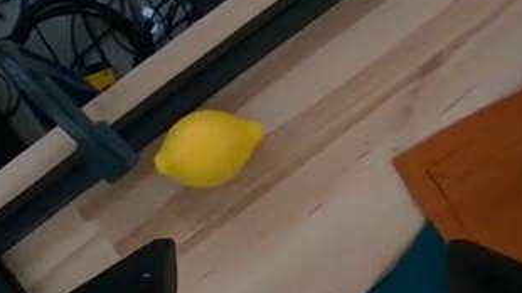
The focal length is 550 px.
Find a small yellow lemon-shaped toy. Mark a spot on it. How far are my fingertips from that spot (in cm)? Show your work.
Where the fingertips would meet: at (315, 271), depth ≈ 11.0 cm
Small yellow lemon-shaped toy: at (214, 138), depth ≈ 29.9 cm
Forward = object depth - fingertip depth = 29.9 - 11.0 = 18.9 cm
Right of the fingertips ≈ -3.8 cm
Down from the fingertips ≈ -3.9 cm
Straight-line distance = √(forward² + right² + down²) = √(18.9² + (-3.8)² + (-3.9)²) = 19.7 cm
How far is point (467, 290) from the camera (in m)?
0.098
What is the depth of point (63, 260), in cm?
33.3
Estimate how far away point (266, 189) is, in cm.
33.4
